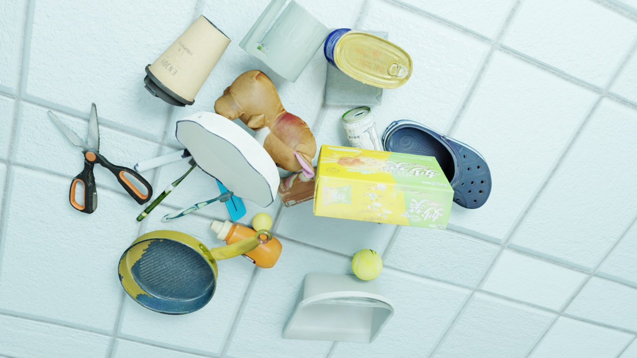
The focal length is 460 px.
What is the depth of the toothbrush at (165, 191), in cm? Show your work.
Opposite edges: (195, 161), (138, 221)
Physical span across the view ≈ 15.8 cm
Span in pixels = √((195 - 138)² + (221 - 161)²) = 83 px
Depth = focal length · physical span / span in pixels = 460 · 15.8 / 83 = 87.6 cm
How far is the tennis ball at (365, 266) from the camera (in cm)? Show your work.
Opposite edges: (367, 248), (367, 280)
Physical span across the view ≈ 6.8 cm
Span in pixels = 280 - 248 = 32 px
Depth = focal length · physical span / span in pixels = 460 · 6.8 / 32 = 97.8 cm
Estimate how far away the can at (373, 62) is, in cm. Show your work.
Opposite edges: (325, 40), (410, 76)
Physical span across the view ≈ 14.9 cm
Span in pixels = √((410 - 325)² + (76 - 40)²) = 92 px
Depth = focal length · physical span / span in pixels = 460 · 14.9 / 92 = 74.5 cm
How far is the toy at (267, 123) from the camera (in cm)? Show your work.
Opposite edges: (223, 92), (315, 172)
Physical span across the view ≈ 20.5 cm
Span in pixels = √((315 - 223)² + (172 - 92)²) = 122 px
Depth = focal length · physical span / span in pixels = 460 · 20.5 / 122 = 77.3 cm
